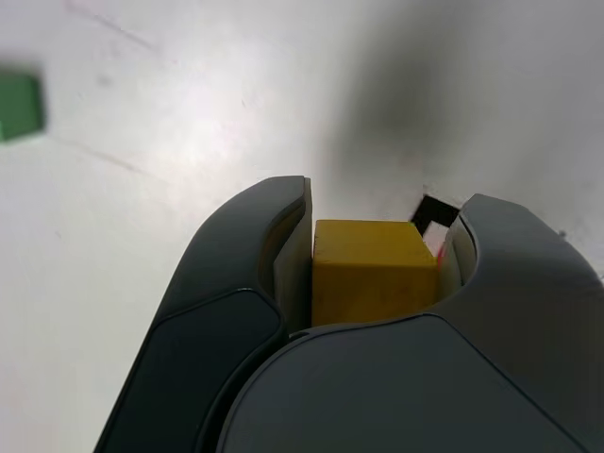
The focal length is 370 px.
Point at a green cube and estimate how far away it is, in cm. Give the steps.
Pixel: (18, 106)
Endpoints: (23, 67), (23, 137)
Span in the image = 137 - 67 = 70 px
Physical span ≈ 4.8 cm
Distance = focal length × physical span / span in the image = 370 × 4.8 / 70 = 25.4 cm
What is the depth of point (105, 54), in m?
0.253
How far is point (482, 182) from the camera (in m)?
0.291
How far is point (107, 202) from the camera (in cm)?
29.3
